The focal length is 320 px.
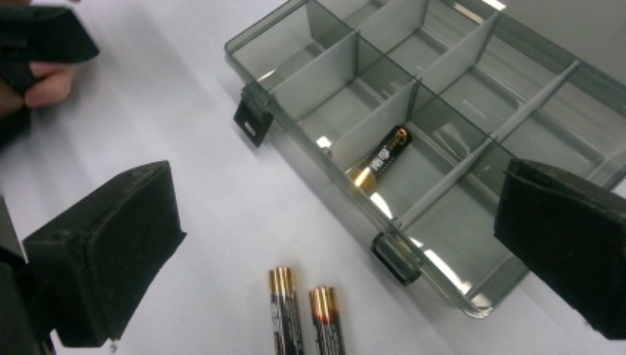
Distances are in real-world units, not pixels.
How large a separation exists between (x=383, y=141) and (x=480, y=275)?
0.089 metres

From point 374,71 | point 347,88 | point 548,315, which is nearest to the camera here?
point 548,315

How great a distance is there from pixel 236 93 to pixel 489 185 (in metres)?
0.174

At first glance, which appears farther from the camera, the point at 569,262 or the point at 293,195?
the point at 293,195

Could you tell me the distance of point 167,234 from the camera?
0.082 metres

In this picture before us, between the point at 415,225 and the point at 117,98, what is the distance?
23.4cm

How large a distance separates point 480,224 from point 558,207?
11.6 cm

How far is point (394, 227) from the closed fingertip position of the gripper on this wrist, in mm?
41

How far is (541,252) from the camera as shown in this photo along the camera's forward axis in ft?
0.240

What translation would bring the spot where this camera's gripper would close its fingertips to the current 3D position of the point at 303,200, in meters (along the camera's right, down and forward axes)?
(-0.014, 0.007, 0.081)

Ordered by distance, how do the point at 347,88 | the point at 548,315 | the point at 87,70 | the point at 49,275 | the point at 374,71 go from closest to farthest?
the point at 49,275 → the point at 548,315 → the point at 374,71 → the point at 347,88 → the point at 87,70

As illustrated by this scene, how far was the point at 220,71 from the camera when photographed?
0.789 feet

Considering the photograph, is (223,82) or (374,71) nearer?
(374,71)

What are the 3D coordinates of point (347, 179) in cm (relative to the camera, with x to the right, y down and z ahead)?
(1.6, 0.1, 14.9)

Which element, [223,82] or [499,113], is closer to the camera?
[499,113]

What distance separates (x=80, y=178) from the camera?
222 mm

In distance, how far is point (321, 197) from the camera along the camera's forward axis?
19.2 centimetres

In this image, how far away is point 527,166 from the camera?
0.249ft

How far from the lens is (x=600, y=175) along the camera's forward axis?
17.4 centimetres

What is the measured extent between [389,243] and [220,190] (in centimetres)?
11.1

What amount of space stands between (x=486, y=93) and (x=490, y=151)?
6.8 cm

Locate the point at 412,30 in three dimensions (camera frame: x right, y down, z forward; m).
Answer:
(0.071, -0.104, 0.225)

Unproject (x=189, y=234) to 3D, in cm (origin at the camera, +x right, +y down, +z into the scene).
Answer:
(-7.5, 3.5, 19.5)

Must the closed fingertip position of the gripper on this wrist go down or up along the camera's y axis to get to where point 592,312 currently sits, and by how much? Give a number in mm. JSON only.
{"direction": "down", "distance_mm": 20}

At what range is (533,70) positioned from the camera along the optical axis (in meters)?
0.204

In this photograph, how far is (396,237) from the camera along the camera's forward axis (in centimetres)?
14.3

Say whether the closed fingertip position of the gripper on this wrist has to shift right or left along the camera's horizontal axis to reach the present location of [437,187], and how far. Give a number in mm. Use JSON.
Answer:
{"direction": "right", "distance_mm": 48}
